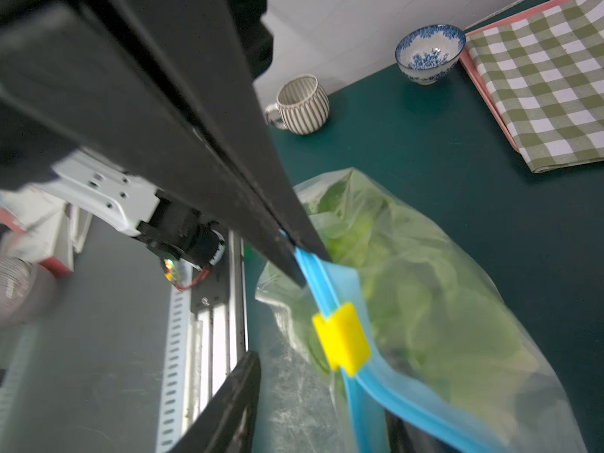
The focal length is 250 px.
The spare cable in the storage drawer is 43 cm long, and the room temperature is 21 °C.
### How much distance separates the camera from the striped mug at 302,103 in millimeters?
489 millimeters

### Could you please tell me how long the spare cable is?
43 cm

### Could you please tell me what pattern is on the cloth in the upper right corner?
The cloth has a green and white checked pattern.

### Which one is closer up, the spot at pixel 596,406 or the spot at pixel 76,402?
the spot at pixel 596,406

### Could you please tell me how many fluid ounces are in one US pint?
There are 16 US fluid ounces in one US pint.

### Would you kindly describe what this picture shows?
A dark gripper is holding a light blue strip with a yellow piece on it beside a clear plastic bag with something green inside, with a mug, a bowl and a cloth on a dark green surface behind and some equipment on the left.

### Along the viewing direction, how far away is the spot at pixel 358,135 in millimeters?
500 millimeters

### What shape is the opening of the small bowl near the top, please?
Round

